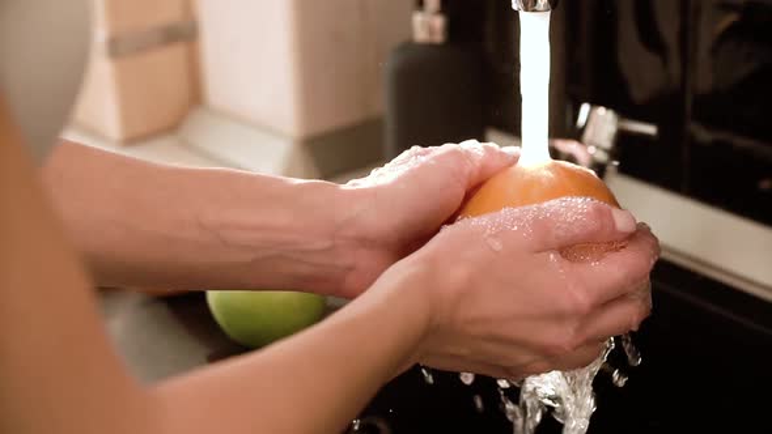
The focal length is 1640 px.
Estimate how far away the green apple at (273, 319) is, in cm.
93.8
